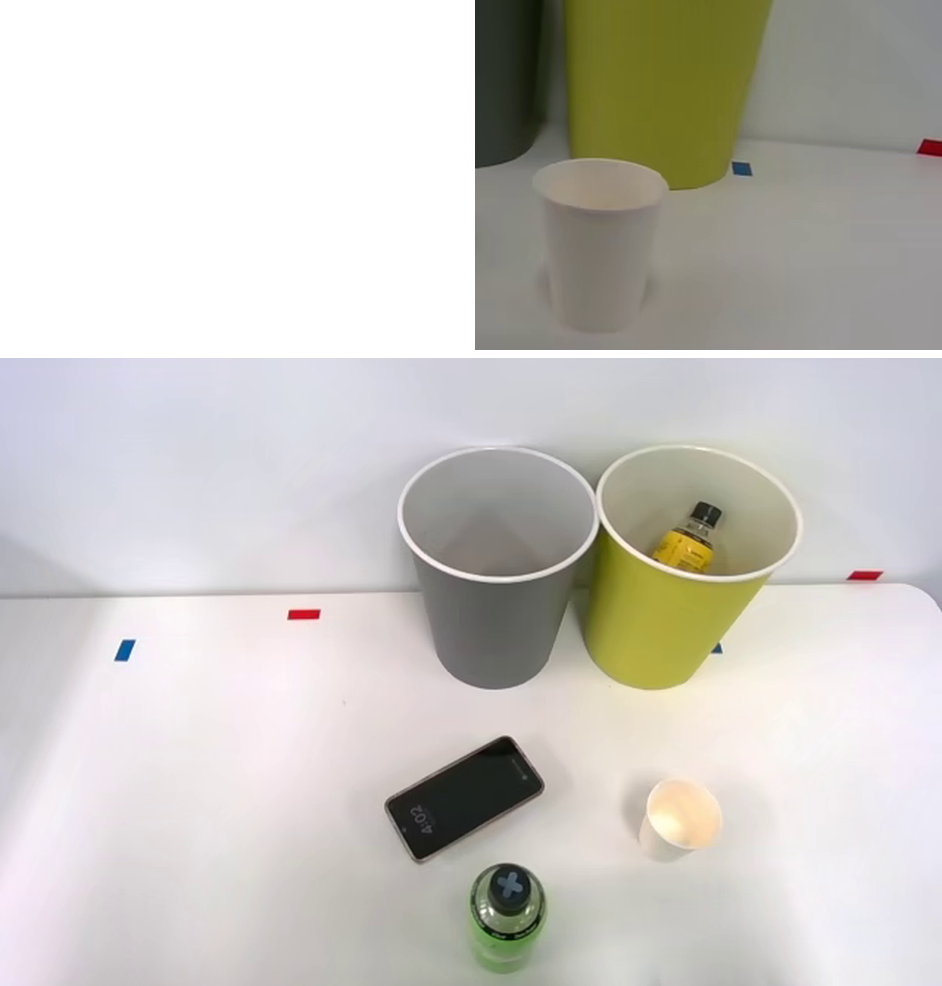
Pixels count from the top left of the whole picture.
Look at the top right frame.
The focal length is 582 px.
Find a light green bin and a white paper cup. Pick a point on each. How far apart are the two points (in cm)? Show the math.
Light green bin: pixel (671, 31), depth ~ 44.7 cm
White paper cup: pixel (599, 241), depth ~ 28.9 cm
Offset across the image ~ 17.2 cm
Depth offset = 44.7 - 28.9 = 15.8 cm
Straight-line distance = sqrt(offset across the image**2 + depth offset**2) = sqrt(17.2**2 + 15.8**2) = 23.4 cm
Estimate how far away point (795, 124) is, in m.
0.67
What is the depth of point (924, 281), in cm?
41.4
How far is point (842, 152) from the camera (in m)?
0.66
